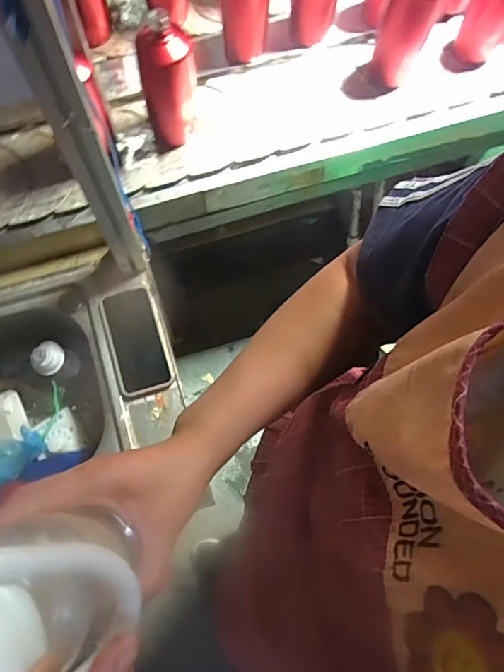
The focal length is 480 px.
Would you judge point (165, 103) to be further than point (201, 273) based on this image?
No

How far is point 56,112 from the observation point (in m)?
0.434

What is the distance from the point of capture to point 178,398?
71.2 cm

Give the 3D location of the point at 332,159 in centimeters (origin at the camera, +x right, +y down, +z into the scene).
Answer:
(13.1, -29.4, 83.6)

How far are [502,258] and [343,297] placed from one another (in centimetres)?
15.5

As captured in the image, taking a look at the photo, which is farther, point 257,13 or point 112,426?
point 257,13

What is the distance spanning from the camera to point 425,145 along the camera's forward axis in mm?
886

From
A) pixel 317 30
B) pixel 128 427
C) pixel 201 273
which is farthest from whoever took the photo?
pixel 201 273

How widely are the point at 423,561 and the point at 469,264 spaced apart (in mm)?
157

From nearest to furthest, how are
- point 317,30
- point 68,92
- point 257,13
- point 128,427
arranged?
point 68,92
point 128,427
point 257,13
point 317,30

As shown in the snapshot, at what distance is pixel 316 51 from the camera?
2.941ft

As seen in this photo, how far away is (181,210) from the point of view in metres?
0.814

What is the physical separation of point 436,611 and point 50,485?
0.709ft

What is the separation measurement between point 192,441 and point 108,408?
40.3 centimetres

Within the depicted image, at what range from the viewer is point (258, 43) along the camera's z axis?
3.071 feet

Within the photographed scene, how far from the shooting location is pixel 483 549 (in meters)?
0.213

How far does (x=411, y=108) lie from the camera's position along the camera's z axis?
2.836 ft

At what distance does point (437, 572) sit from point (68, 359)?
78.9 centimetres

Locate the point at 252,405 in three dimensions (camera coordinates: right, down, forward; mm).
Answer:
(-1, 54, 364)

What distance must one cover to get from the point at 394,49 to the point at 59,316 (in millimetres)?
699

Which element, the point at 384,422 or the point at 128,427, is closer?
the point at 384,422

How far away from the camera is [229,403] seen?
1.197 ft

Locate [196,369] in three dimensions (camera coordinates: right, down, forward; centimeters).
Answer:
(-17.0, 10.3, 140.3)
